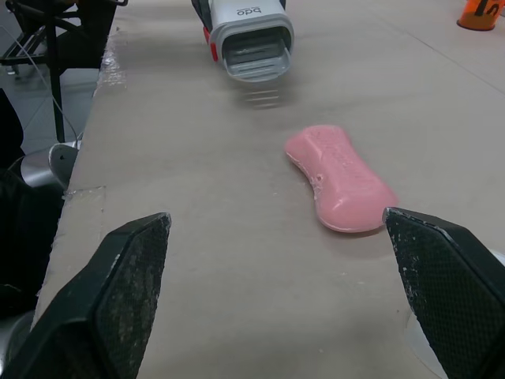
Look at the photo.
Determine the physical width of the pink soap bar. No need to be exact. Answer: 36 millimetres
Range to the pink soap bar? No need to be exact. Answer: 161 millimetres
